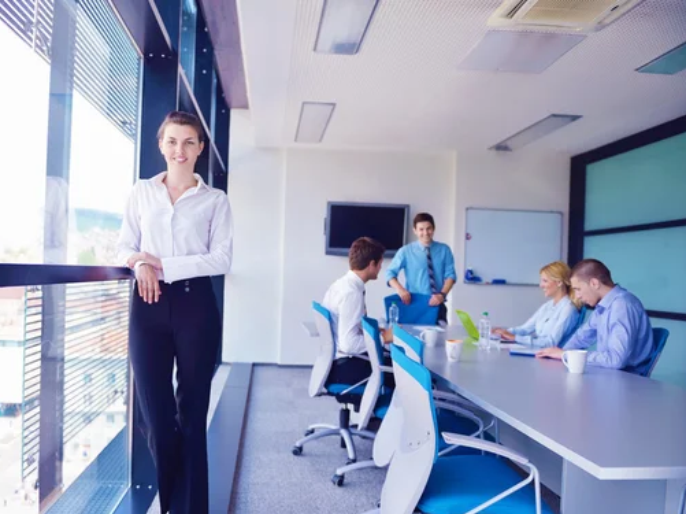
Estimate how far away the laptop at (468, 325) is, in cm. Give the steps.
Endpoints: (459, 309), (477, 341)
Real size: about 24.2 cm
Size in the image = sqrt((477 - 459)^2 + (341 - 309)^2) = 37 px
Focal length: about 500 px
Depth = focal length * real size / size in the image = 500 * 24.2 / 37 = 327.0 cm
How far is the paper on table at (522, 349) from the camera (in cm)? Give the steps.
Endpoints: (504, 344), (539, 348)
Real size: about 20.6 cm
Size in the image = sqrt((539 - 504)^2 + (348 - 344)^2) = 35 px
Depth = focal length * real size / size in the image = 500 * 20.6 / 35 = 294.3 cm
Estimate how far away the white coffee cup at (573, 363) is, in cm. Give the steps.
Endpoints: (561, 360), (586, 360)
Real size: about 11.8 cm
Size in the image = 586 - 561 = 25 px
Depth = focal length * real size / size in the image = 500 * 11.8 / 25 = 236.0 cm
